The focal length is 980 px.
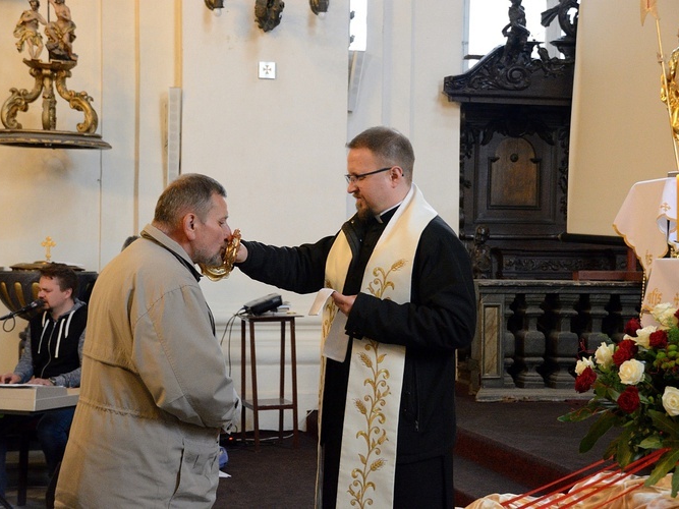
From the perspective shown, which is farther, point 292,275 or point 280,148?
point 280,148

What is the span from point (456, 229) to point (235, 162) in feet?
7.31

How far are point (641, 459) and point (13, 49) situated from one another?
5.62 meters

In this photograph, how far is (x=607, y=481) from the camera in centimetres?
388

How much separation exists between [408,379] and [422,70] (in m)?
5.32

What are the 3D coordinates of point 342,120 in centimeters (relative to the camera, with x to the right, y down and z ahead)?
(2, -98, 717)

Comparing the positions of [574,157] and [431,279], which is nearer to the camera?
[431,279]

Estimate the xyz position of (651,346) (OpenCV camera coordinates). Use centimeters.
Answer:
(77, 23, 242)

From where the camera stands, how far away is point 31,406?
4629 millimetres

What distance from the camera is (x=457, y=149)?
26.8 ft

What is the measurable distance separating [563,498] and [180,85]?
4443 mm

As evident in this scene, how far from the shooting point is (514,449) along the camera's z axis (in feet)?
16.4

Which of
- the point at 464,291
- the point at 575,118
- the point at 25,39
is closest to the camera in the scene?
the point at 464,291

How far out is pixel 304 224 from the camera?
7.09 metres

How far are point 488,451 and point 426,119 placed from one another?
357cm

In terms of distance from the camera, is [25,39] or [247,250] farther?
[25,39]

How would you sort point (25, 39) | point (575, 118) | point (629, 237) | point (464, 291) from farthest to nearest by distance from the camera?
point (575, 118) → point (25, 39) → point (629, 237) → point (464, 291)

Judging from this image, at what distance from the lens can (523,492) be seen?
185 inches

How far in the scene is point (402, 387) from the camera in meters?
3.16

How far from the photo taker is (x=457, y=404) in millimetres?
6451

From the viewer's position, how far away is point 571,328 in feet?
23.2

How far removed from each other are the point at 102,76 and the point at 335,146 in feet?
5.77

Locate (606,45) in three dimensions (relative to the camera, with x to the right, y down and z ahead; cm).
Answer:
(220, -173, 804)
